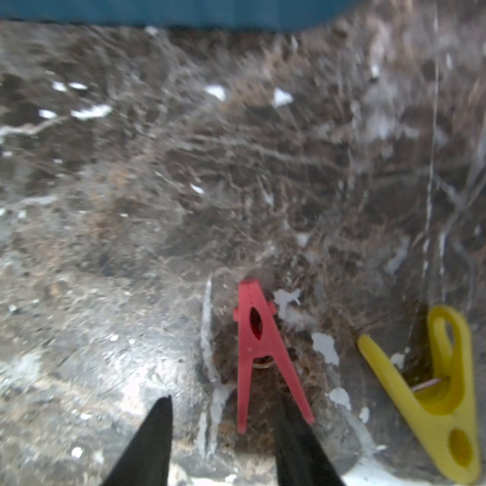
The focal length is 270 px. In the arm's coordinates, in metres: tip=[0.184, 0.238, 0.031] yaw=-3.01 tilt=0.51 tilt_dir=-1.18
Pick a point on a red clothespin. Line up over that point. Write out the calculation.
Red clothespin: at (253, 336)
Spot straight below the gripper: (230, 377)
Error right in the picture ≈ 0.010 m
Error up in the picture ≈ 0.020 m
Picture right, in the arm's axes = (cos(yaw), sin(yaw)) = (cos(-3.01), sin(-3.01)) = (-0.991, -0.131)
Picture up, in the arm's axes = (-sin(yaw), cos(yaw)) = (0.131, -0.991)
Move = error right × picture right + error up × picture up = 0.010 × (-0.991, -0.131) + 0.020 × (0.131, -0.991) = (-0.007, -0.021) m
Goal = tip + move = (0.184, 0.238) + (-0.007, -0.021) = (0.177, 0.217) m
Length of the move = √((-0.007)² + (-0.021)²) = 0.022 m
Lined up already (within 0.02 m)? 0.022 ≥ 0.02, so no
